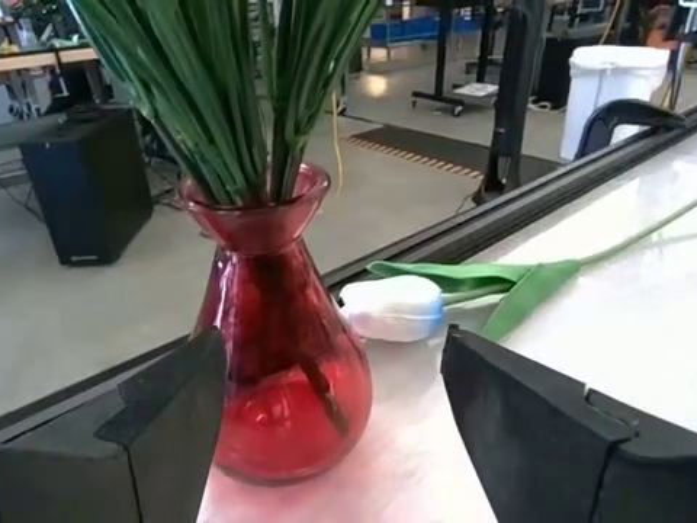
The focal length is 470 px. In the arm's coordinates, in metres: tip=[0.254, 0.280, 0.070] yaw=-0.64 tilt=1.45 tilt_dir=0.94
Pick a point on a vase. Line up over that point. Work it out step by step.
Vase: at (279, 381)
Where the gripper would land: below the image
Gap right in the image ≈ -0.017 m
Gap up in the image ≈ 0.022 m
Image right, in the arm's axes = (cos(yaw), sin(yaw)) = (cos(-0.64), sin(-0.64)) = (0.802, -0.597)
Image up, in the arm's axes = (-sin(yaw), cos(yaw)) = (0.597, 0.802)
Move = gap right × image right + gap up × image up = -0.017 × (0.802, -0.597) + 0.022 × (0.597, 0.802) = (-0.001, 0.028) m
New position = tip + move = (0.254, 0.280) + (-0.001, 0.028) = (0.253, 0.308) m
Distance to move = √((-0.001)² + 0.028²) = 0.028 m
Lined up before the move (within 0.02 m)? 0.028 ≥ 0.02, so no
